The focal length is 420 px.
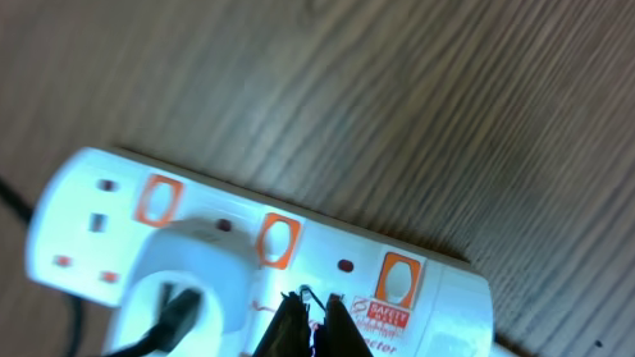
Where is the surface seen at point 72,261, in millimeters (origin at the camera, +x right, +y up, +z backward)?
(-109, -37, -186)

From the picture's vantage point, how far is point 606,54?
18.3 centimetres

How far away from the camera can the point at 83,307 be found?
21.4cm

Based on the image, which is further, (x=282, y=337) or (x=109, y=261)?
(x=109, y=261)

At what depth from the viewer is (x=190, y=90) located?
199mm

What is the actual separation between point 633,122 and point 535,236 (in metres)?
0.067

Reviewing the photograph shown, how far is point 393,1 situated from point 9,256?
230 millimetres

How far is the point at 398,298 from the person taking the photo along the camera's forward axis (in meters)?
0.175

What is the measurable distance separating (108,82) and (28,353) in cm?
14.8

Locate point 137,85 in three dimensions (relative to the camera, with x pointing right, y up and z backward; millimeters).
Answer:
(-87, 45, -201)

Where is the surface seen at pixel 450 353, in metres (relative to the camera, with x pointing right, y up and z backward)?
(0.056, -0.074, -0.175)

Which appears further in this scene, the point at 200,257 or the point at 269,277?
the point at 269,277

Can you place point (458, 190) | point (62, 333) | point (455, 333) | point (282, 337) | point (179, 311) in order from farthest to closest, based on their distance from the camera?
point (62, 333) > point (458, 190) > point (455, 333) > point (179, 311) > point (282, 337)

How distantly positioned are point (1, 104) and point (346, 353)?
225mm

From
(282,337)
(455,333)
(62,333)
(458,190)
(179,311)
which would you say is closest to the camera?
(282,337)

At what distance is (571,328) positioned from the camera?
0.645 ft

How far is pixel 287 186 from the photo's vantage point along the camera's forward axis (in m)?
0.200

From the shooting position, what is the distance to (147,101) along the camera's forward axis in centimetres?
20.1

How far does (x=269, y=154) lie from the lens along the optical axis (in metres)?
0.199

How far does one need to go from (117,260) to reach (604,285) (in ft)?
0.735

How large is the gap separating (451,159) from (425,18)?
66 millimetres

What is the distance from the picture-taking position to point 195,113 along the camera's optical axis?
0.200 m

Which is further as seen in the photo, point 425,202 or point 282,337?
point 425,202
